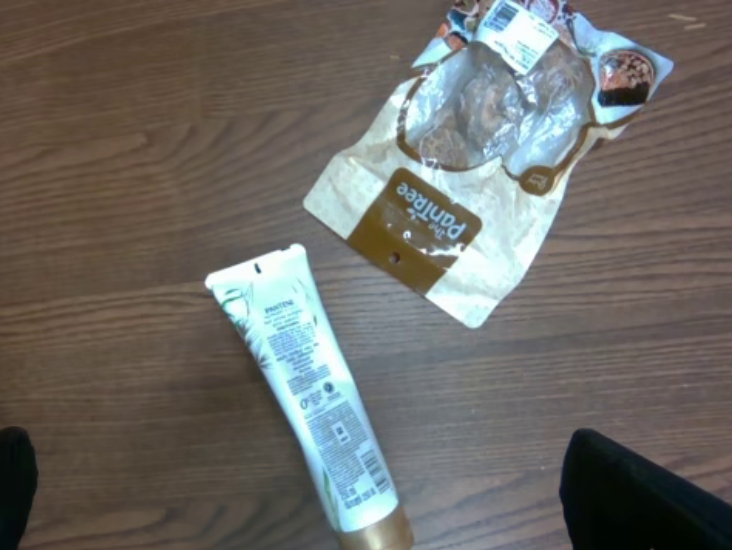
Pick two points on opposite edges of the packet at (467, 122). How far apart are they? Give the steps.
True span ≈ 13.8 cm
Edges: (409, 81), (565, 192)
Span in pixels = √((565 - 409)² + (192 - 81)²) = 191 px
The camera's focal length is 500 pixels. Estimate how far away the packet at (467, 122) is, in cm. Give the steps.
Distance = focal length × true span / span in pixels = 500 × 13.8 / 191 = 36.1 cm
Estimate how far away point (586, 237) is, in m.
0.358
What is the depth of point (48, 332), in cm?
38.7
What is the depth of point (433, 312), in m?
0.363
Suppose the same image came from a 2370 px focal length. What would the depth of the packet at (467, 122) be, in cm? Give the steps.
Distance = focal length × true span / span in pixels = 2370 × 13.8 / 191 = 171.2 cm
